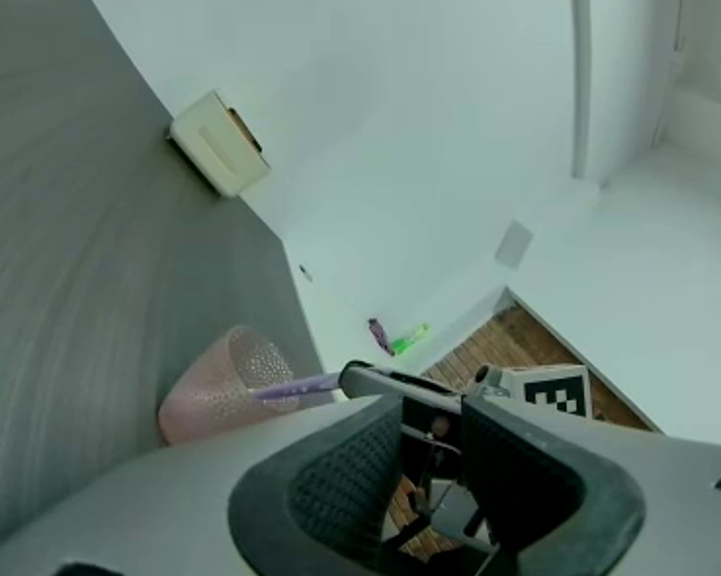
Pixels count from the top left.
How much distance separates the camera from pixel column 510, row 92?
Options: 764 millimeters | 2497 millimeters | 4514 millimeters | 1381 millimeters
764 millimeters
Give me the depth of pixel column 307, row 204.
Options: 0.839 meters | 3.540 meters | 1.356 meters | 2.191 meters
0.839 meters
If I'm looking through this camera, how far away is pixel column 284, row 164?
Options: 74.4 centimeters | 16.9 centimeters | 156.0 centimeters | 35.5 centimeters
74.4 centimeters
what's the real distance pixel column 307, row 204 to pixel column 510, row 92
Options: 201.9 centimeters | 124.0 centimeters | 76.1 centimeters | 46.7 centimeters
76.1 centimeters
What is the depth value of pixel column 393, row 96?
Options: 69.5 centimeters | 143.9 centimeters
69.5 centimeters
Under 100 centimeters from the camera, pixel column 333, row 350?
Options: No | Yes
Yes
